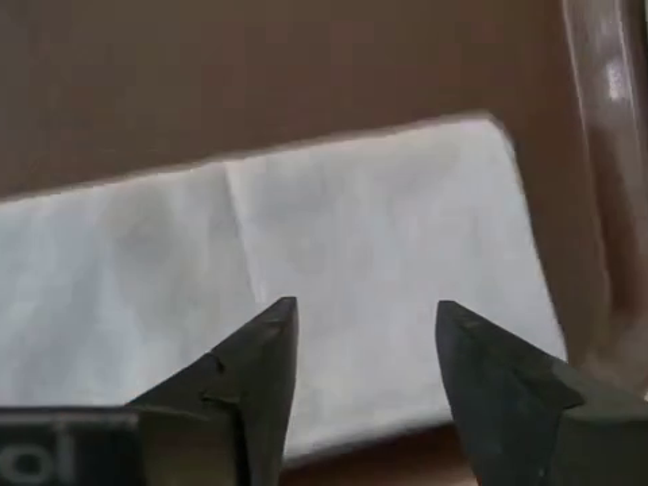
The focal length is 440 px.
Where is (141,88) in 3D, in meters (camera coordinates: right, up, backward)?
(-0.072, 0.061, -0.174)

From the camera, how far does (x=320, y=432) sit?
0.179m

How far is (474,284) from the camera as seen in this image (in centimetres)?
19.0

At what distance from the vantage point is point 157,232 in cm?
16.8

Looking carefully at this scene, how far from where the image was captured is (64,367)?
0.533ft

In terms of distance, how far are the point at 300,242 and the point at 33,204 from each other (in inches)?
3.87

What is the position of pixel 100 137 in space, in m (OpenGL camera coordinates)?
(-0.087, 0.041, -0.171)

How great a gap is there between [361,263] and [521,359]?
0.111 metres

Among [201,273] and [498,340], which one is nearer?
[498,340]

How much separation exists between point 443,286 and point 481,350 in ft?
0.354

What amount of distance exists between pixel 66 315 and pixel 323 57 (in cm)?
14.4

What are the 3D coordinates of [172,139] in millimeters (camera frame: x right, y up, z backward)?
(-61, 41, -176)

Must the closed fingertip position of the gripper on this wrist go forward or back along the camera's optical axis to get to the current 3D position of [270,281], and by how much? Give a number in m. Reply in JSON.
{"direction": "forward", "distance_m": 0.067}

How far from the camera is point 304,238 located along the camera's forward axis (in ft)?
0.588

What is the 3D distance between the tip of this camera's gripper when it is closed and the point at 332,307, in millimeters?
72

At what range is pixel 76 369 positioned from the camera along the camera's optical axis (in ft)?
0.536

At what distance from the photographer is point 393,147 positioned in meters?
0.186

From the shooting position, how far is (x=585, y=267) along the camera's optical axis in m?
0.207

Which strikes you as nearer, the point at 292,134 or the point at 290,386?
the point at 290,386

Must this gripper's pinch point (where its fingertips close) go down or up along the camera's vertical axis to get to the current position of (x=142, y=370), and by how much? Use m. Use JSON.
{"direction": "down", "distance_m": 0.029}

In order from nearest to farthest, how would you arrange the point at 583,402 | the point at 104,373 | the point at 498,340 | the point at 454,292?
1. the point at 583,402
2. the point at 498,340
3. the point at 104,373
4. the point at 454,292

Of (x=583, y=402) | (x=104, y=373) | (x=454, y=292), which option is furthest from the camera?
(x=454, y=292)

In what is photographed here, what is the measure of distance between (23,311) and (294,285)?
0.325 ft

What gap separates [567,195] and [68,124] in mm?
220

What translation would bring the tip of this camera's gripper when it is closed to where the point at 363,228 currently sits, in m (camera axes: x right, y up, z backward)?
(0.004, 0.026, -0.074)

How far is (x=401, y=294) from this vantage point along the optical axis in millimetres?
185

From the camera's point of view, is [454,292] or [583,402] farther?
[454,292]
